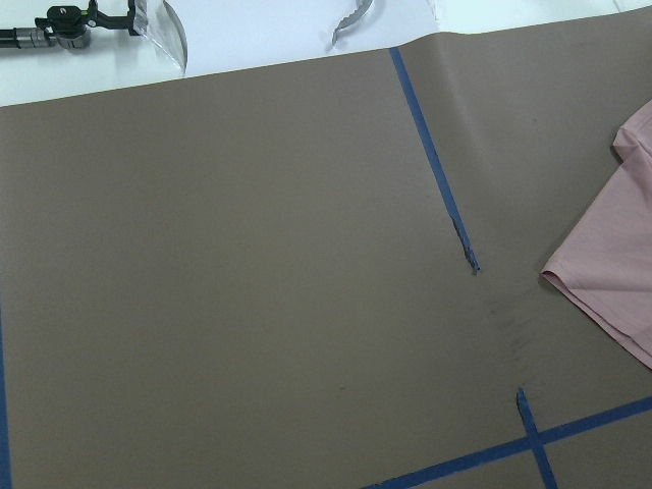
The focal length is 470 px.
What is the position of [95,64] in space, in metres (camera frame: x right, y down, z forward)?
(-0.286, -0.226, 0.584)

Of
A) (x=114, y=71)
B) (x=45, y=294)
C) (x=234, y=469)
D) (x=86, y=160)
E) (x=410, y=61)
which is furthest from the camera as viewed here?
(x=114, y=71)

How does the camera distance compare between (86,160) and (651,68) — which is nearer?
(86,160)

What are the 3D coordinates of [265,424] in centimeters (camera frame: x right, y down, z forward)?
(-4.9, 14.1, 37.7)

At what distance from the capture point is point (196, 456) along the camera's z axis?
1.197ft

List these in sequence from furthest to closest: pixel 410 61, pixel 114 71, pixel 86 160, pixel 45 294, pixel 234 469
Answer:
pixel 114 71 > pixel 410 61 > pixel 86 160 > pixel 45 294 > pixel 234 469

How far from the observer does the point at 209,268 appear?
16.19 inches

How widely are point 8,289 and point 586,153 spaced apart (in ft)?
1.82

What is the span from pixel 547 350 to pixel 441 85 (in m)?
0.28

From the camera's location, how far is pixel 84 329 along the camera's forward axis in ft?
1.27

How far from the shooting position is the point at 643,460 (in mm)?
394

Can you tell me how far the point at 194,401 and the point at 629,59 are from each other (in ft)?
1.90

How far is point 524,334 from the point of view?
1.376ft

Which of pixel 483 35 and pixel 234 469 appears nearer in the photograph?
pixel 234 469

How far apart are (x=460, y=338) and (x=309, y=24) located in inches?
17.84

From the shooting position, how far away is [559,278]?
0.43m

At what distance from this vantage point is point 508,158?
47.6 centimetres

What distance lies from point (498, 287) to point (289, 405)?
8.38 inches

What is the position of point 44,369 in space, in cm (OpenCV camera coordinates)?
(-22.3, 9.6, 37.4)

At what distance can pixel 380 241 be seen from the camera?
434 millimetres

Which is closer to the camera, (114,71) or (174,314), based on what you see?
(174,314)

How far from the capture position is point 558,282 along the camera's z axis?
0.44 m

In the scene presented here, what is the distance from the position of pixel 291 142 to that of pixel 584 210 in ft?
0.97
